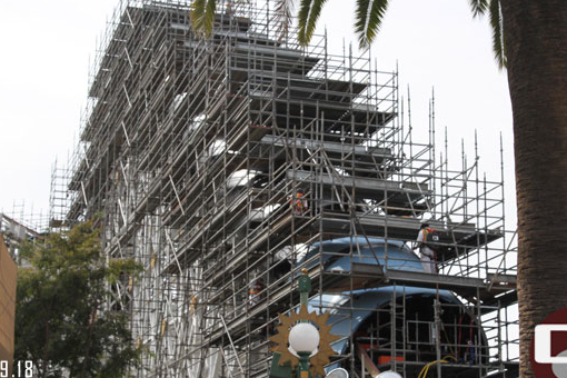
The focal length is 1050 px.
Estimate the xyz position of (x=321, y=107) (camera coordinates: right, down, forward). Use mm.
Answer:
(1076, -2292, 29512)

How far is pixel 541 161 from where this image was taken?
421 inches

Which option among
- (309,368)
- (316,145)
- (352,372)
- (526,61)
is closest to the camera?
(526,61)

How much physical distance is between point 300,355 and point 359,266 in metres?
10.4

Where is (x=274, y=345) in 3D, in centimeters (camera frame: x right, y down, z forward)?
(-24, 398, 2682)

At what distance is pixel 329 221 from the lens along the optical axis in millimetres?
24407

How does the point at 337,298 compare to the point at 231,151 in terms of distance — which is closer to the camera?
the point at 337,298

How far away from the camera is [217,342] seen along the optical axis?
98.3 feet

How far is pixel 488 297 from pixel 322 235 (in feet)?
14.9

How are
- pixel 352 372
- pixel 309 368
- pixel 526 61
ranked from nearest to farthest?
1. pixel 526 61
2. pixel 309 368
3. pixel 352 372

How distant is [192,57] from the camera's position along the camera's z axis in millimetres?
37190

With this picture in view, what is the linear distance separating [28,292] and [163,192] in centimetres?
1079

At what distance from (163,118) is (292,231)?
56.3ft

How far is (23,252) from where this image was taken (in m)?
30.1

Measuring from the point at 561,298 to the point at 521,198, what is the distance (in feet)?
3.82

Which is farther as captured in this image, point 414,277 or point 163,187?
point 163,187

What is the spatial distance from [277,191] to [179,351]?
9858 millimetres

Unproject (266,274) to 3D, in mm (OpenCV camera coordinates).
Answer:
(-443, 2188, 27063)

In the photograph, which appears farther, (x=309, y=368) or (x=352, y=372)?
(x=352, y=372)

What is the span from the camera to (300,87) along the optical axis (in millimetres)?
31007

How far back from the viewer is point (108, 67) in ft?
177

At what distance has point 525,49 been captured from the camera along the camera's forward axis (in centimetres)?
1114

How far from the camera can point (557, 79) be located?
10904 mm
